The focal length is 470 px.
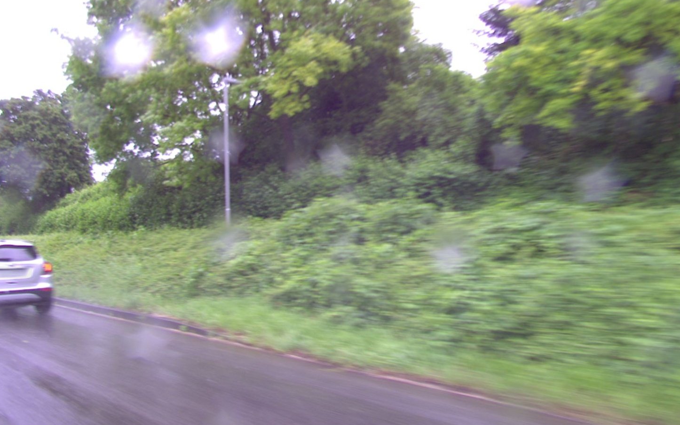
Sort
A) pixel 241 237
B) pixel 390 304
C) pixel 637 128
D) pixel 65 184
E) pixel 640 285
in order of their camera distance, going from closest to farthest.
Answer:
pixel 640 285
pixel 390 304
pixel 241 237
pixel 637 128
pixel 65 184

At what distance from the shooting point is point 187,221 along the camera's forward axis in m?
22.9

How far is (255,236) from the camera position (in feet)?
38.2

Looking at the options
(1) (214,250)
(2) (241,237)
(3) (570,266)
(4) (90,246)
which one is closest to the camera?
(3) (570,266)

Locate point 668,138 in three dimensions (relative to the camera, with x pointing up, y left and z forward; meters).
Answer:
(1.88, -8.65, 12.39)

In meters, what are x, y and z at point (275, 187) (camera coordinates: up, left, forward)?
(0.96, 2.57, 18.85)

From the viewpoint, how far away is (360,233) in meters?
9.11

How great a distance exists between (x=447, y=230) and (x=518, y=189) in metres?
6.77

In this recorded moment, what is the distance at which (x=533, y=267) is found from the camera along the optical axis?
244 inches

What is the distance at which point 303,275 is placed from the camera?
8264 millimetres

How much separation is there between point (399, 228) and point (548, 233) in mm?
2793

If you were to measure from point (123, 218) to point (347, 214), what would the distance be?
2145 cm

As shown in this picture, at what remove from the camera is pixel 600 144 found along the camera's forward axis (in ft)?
44.0

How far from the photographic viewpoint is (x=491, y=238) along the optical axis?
25.4 ft

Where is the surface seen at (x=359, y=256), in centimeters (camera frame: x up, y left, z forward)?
(-76, -36, 818)

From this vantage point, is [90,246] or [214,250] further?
[90,246]

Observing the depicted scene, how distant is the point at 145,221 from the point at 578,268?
2456 centimetres

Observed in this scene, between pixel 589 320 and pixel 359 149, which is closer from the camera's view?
pixel 589 320

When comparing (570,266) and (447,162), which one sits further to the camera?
(447,162)

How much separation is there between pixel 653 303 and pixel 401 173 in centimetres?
1005

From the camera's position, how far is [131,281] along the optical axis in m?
12.0

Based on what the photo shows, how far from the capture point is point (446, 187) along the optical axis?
1389 cm

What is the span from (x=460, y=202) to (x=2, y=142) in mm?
40605
